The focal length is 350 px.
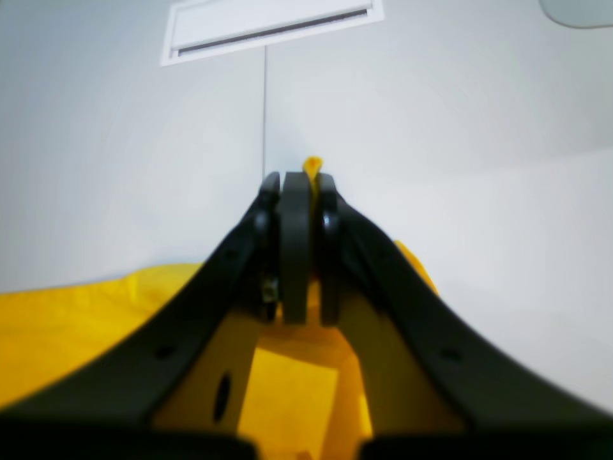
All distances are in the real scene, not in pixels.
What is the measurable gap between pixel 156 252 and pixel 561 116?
1.083ft

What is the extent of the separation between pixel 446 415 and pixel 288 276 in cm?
5.2

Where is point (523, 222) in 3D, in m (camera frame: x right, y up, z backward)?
(0.146, 0.005, -0.235)

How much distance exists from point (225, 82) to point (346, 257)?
1.029 ft

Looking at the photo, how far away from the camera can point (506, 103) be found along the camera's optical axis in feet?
0.893

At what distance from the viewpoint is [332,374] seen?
22.3 cm

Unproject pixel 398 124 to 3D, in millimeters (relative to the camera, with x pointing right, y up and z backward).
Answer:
(75, 86, -286)

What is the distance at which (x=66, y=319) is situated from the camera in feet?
0.914

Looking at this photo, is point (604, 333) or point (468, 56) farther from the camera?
point (468, 56)

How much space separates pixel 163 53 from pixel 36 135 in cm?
16.5

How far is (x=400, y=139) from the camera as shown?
279 millimetres

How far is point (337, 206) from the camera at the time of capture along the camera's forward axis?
98 millimetres

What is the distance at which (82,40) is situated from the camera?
43.0cm

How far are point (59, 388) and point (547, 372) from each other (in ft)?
0.781

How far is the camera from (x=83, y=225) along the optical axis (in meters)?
0.314

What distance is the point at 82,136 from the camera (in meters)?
0.361

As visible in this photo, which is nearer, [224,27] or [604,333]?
[604,333]

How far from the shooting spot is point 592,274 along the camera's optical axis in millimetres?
215

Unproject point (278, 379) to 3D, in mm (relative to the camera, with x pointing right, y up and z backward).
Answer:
(-19, -98, -228)

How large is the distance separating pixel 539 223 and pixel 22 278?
0.416 meters
